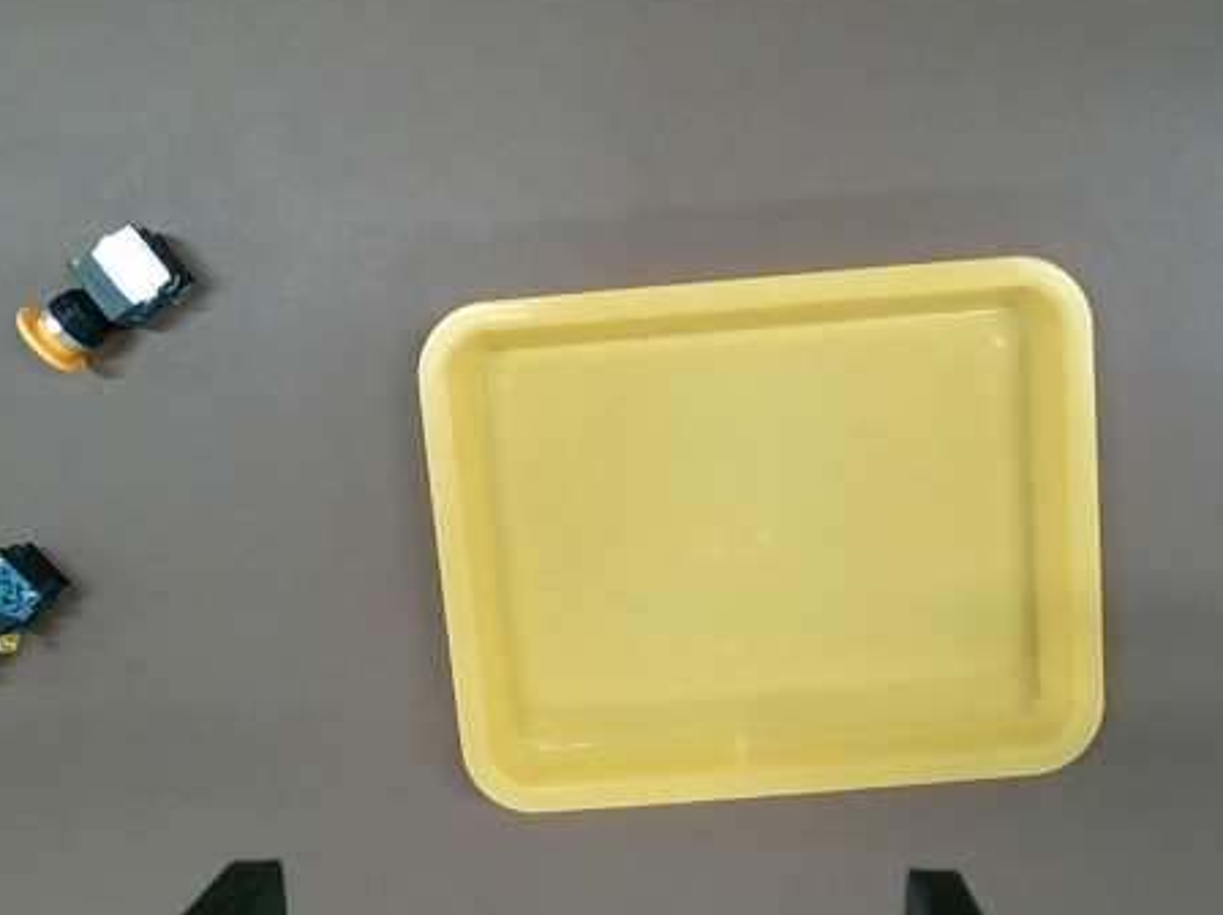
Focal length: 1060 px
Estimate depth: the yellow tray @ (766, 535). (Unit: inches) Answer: Depth: 21.9 in.
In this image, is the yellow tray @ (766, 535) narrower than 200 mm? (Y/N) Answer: N
